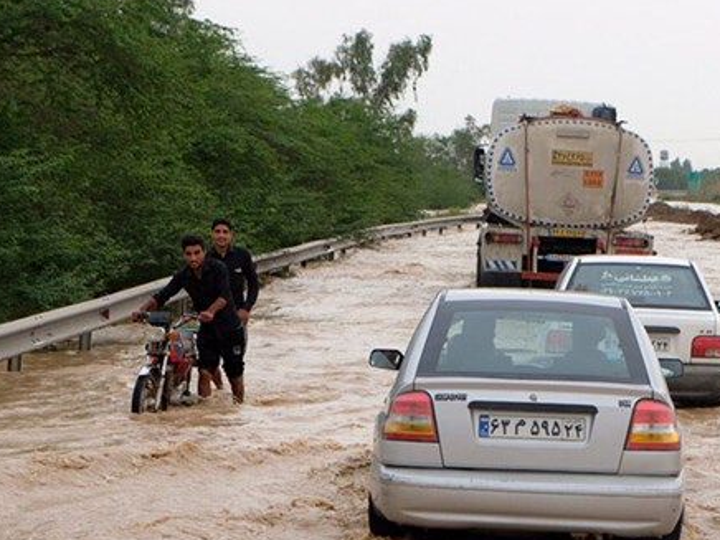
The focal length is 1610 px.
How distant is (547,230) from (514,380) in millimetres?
18559

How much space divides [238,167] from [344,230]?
996 cm

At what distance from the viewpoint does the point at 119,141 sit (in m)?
22.4

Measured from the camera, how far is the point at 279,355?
18.8 m

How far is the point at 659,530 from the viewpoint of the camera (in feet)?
26.2

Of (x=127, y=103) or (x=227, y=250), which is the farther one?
(x=127, y=103)

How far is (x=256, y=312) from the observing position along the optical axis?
2475 cm

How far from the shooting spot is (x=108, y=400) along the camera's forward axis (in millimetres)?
14360

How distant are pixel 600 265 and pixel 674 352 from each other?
1.73m

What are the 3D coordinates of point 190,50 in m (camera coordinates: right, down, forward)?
(-3.36, -4.36, 32.07)

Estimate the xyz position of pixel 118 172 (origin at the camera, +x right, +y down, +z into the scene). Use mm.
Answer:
(-3387, -1366, 22681)

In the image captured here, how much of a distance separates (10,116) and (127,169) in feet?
9.75

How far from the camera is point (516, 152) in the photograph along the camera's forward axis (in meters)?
26.4

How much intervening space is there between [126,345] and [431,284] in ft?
46.2

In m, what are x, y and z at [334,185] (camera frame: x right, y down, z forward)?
(-0.68, -2.23, 42.64)

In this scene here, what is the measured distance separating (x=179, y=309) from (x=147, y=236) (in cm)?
115

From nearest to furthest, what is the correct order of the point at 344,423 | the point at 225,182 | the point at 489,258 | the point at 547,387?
the point at 547,387
the point at 344,423
the point at 489,258
the point at 225,182

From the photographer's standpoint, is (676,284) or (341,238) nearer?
(676,284)

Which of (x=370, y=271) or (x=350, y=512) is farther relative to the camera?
(x=370, y=271)

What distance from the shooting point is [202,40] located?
110 ft

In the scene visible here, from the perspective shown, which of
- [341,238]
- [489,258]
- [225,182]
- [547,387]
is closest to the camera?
[547,387]

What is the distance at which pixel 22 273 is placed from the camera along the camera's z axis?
60.1 feet

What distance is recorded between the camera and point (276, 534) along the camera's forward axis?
8875mm
